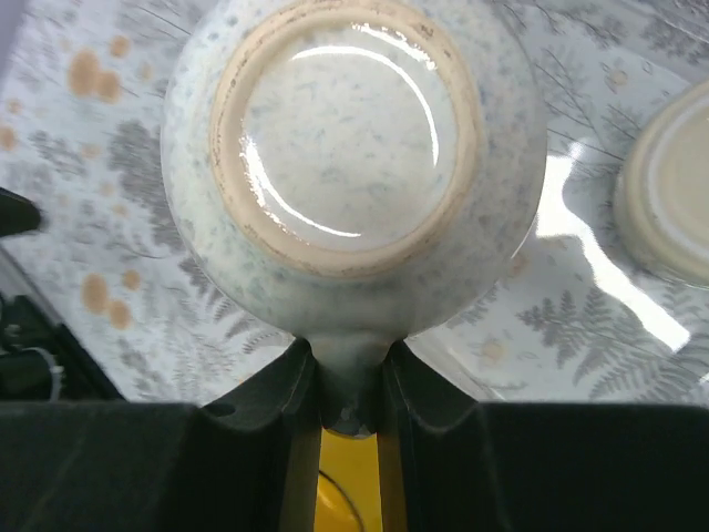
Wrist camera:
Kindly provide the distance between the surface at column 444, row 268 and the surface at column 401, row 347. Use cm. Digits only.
3.0
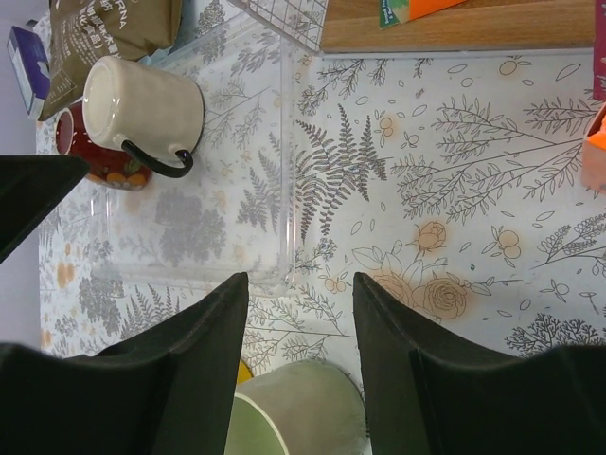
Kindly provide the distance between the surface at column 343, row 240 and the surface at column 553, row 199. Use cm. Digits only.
13.5
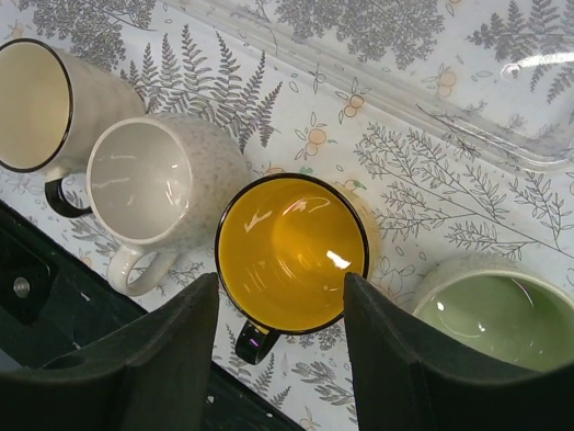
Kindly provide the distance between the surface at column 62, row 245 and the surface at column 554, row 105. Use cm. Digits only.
40.4
